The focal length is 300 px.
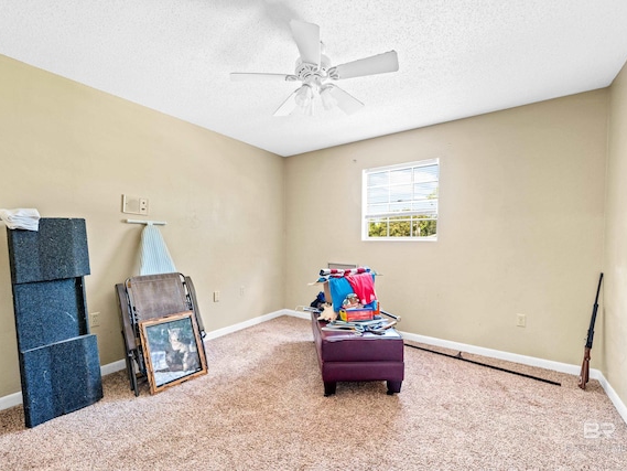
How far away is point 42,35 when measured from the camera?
182 cm

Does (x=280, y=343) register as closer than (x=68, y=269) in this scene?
No

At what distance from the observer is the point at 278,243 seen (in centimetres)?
450

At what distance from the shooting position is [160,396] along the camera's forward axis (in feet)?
7.31

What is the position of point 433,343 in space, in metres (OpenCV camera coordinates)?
(1.32, 1.19, 3.37)

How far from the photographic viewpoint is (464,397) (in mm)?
2274

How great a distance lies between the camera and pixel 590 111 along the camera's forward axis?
2607 millimetres

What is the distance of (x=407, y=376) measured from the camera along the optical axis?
2602 millimetres

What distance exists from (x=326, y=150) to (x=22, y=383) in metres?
3.73

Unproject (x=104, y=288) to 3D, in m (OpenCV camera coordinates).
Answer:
(-1.82, 0.46, 2.55)

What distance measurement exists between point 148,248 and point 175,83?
1.48 metres

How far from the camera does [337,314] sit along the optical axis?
2.64 meters

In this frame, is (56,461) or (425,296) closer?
(56,461)

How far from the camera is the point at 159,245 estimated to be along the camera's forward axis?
113 inches

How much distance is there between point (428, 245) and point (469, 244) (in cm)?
42

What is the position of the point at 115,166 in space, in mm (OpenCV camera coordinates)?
(-1777, -620, 2629)

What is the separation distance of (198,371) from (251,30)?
2.60m

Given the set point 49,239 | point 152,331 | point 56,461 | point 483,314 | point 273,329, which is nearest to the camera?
point 56,461

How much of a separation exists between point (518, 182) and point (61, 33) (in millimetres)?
3737

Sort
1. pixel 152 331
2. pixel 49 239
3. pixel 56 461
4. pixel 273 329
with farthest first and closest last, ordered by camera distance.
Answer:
pixel 273 329
pixel 152 331
pixel 49 239
pixel 56 461

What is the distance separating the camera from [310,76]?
1941 mm

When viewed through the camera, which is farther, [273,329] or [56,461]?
[273,329]

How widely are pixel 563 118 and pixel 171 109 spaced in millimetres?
3599
